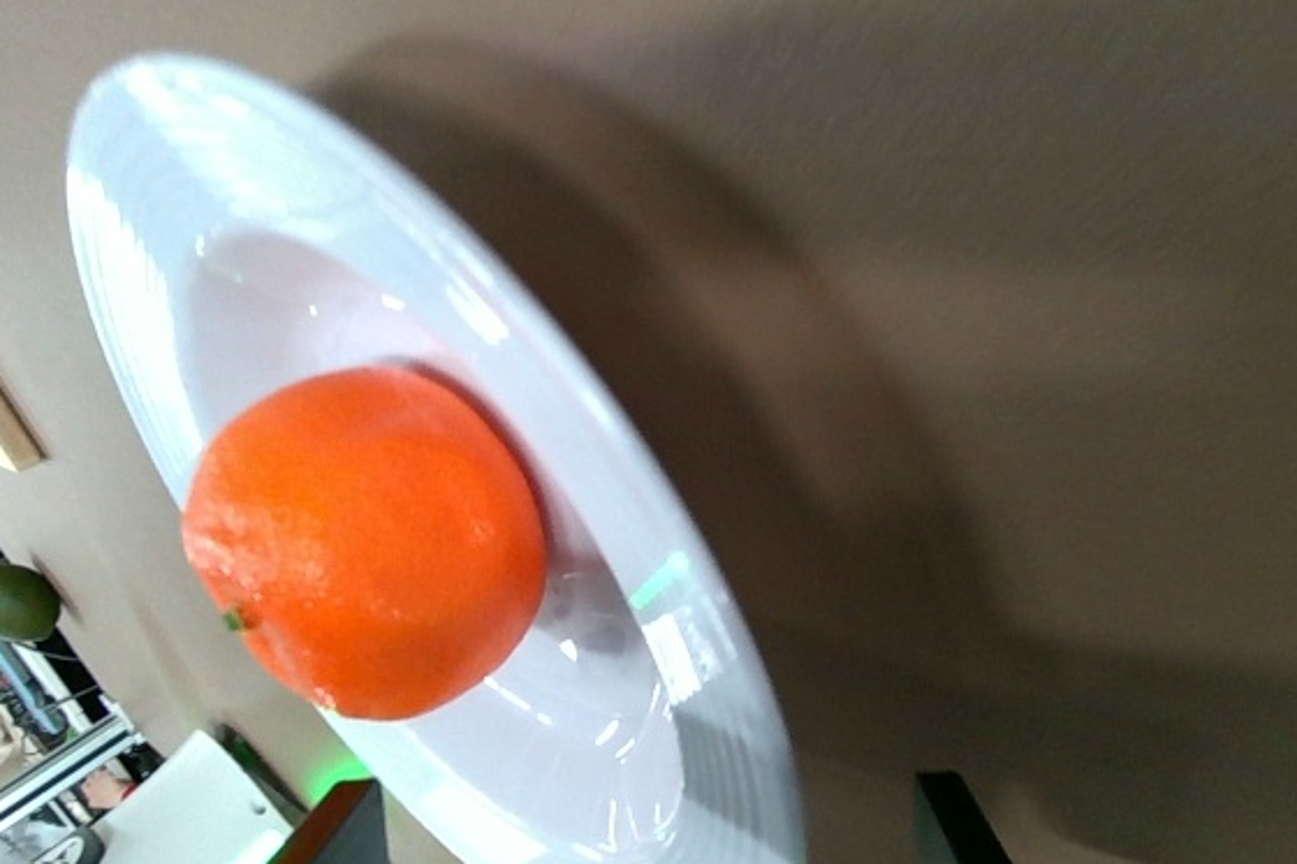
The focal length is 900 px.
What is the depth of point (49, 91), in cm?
26.9
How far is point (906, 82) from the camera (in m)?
0.107
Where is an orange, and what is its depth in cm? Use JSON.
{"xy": [364, 533], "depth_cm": 15.1}
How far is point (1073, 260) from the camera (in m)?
0.104
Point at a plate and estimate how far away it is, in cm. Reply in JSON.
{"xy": [255, 251], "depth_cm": 17.0}
